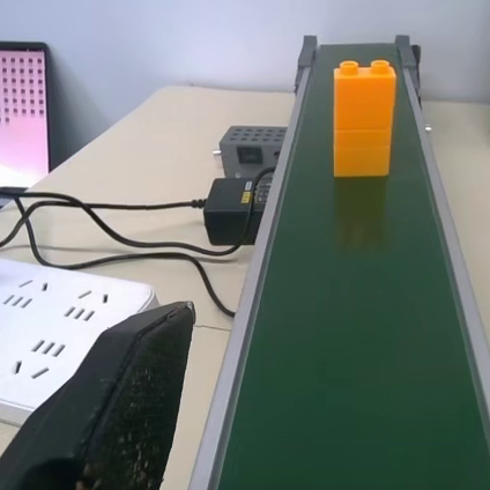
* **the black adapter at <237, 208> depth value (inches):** 13
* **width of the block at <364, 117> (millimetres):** 32
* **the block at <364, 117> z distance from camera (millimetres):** 249
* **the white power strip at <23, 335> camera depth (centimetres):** 24
